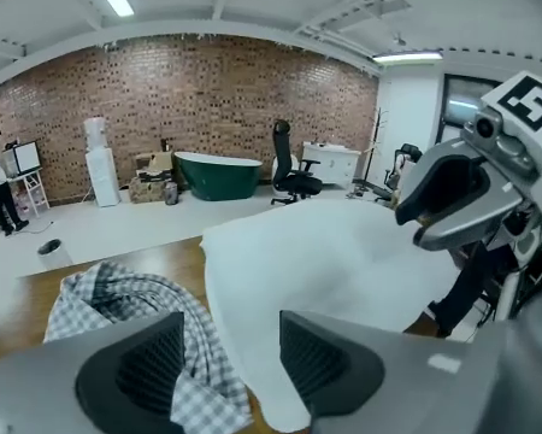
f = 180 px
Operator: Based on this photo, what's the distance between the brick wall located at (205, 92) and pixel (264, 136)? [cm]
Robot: 121.1 centimeters
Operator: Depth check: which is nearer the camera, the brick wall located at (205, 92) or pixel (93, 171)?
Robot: pixel (93, 171)
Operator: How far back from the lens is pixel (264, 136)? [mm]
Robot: 3066 millimeters
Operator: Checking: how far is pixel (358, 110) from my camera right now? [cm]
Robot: 368.9 centimeters
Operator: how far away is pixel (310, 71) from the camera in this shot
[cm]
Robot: 289.0 centimeters
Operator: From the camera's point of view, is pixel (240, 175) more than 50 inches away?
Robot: yes
